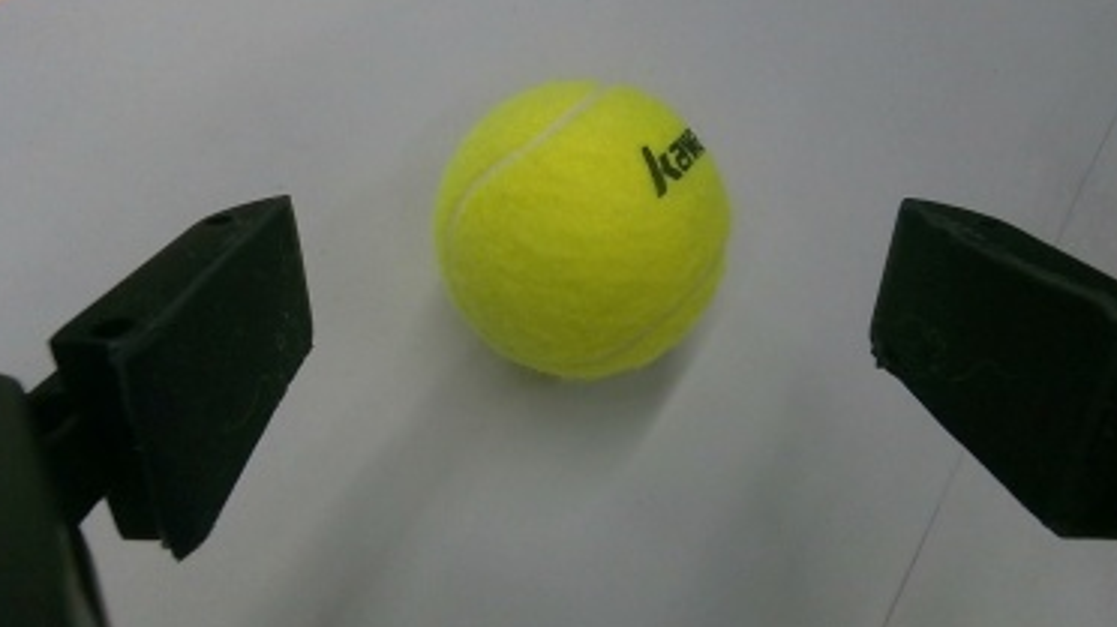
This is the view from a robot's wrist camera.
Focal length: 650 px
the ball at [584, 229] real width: 6.0 centimeters
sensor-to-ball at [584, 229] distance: 11.9 centimeters
